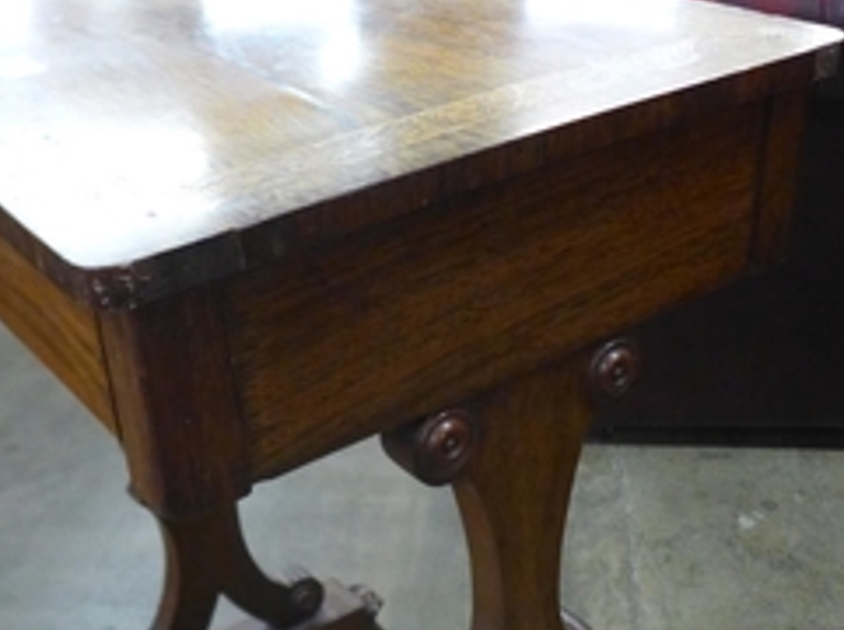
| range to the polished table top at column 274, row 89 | 90.0 cm |
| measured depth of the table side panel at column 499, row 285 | 86.2 cm |
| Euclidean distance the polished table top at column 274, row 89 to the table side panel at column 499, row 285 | 17.4 cm |
